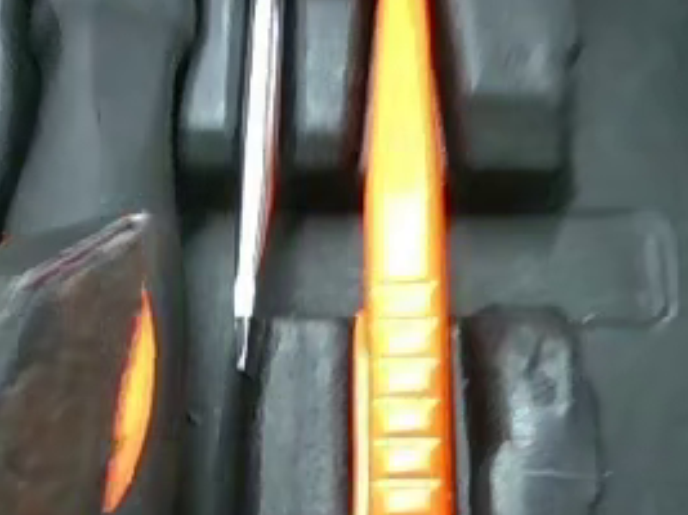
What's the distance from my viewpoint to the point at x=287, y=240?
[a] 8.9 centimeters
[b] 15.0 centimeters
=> [b]
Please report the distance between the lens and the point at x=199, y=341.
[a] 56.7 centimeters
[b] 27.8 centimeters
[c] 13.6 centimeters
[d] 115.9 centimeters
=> [c]
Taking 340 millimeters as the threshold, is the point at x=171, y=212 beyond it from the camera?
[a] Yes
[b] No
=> [b]
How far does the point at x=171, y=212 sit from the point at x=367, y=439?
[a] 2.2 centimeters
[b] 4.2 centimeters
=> [b]
